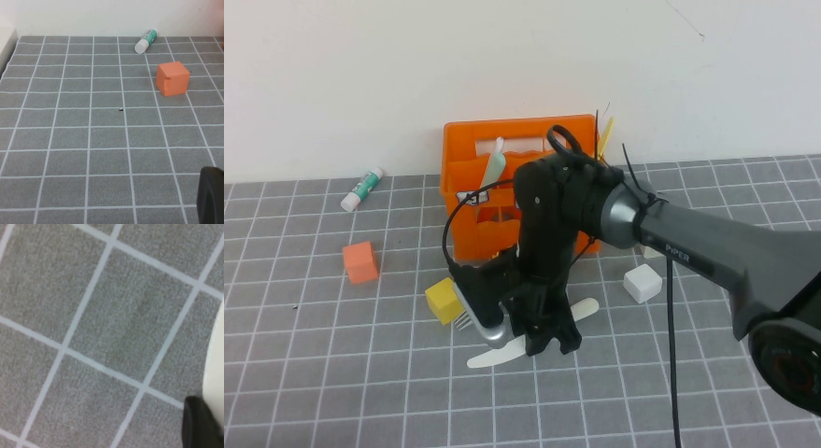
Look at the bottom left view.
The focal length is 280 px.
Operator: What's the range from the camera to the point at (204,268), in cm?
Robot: 11.1
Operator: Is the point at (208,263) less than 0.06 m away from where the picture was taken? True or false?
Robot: false
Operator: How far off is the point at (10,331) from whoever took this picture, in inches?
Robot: 4.8
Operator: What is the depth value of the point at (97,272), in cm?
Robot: 11.5
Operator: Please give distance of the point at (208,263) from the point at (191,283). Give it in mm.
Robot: 9
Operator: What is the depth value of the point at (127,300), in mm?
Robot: 116
